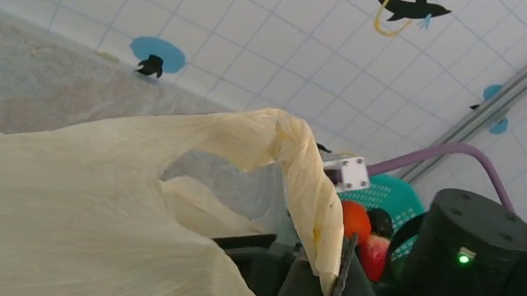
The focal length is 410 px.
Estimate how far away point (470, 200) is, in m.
0.238
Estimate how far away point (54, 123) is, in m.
0.499
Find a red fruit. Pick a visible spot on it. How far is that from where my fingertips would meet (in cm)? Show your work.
Where the fingertips would meet: pixel (325, 258), depth ≈ 9.6 cm
Red fruit: pixel (353, 220), depth ≈ 66.1 cm
Forward = object depth - fingertip depth = 66.1 - 9.6 = 56.5 cm
Right of the fingertips ≈ 5.4 cm
Down from the fingertips ≈ 13.3 cm
Straight-line distance = √(forward² + right² + down²) = √(56.5² + 5.4² + 13.3²) = 58.3 cm
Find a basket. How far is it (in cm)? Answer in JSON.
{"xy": [396, 195], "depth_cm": 76.6}
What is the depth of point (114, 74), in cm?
62.2
